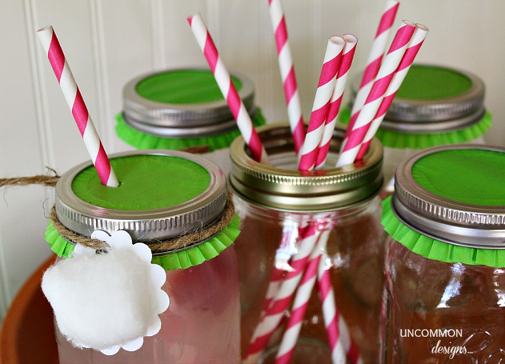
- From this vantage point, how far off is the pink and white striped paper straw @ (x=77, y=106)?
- 388mm
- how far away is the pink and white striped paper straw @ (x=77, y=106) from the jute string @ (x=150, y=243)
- 70mm
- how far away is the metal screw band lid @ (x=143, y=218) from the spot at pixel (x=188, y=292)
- 47mm
